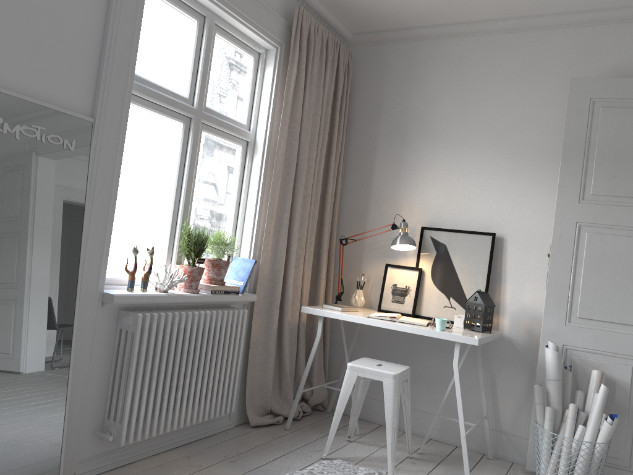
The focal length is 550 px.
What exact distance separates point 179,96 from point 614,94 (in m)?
2.47

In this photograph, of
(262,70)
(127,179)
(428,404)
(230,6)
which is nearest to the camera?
(127,179)

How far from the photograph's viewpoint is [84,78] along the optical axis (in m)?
2.26

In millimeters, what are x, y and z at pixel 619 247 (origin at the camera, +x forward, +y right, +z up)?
(3115, 1720, -69)

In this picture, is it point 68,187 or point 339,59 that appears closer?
point 68,187

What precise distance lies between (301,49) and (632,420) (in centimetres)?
290

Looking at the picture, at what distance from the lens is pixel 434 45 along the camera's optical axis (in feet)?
12.7

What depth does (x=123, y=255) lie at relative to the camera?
268cm

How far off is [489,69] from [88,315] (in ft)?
9.52

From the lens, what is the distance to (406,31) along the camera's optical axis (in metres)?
3.91

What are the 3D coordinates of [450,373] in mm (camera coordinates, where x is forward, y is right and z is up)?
(3607, 881, -905)

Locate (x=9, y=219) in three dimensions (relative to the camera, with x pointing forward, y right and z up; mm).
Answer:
(1990, -1114, 57)

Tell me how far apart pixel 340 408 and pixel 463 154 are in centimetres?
186

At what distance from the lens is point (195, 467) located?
2.68m

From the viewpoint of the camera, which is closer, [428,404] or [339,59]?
[428,404]

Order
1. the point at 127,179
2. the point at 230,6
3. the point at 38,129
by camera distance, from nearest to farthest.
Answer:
the point at 38,129 < the point at 127,179 < the point at 230,6

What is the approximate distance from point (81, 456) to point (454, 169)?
276 cm

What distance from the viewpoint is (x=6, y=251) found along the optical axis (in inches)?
78.1

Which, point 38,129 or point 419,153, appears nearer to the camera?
point 38,129

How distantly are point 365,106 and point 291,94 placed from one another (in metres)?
0.87

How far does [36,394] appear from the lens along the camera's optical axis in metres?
2.10

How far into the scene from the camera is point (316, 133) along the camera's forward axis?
3668 mm

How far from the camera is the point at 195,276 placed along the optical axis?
287 cm
